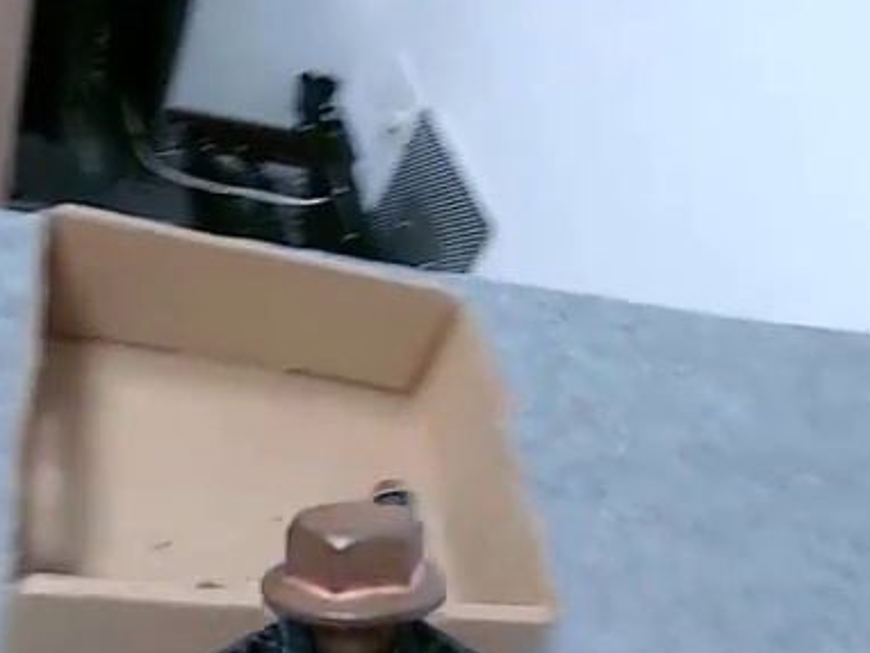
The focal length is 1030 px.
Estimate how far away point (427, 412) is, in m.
0.515
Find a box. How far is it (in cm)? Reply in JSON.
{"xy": [224, 383], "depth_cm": 50.4}
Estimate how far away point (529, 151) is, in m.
1.145
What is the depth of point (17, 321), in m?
0.513
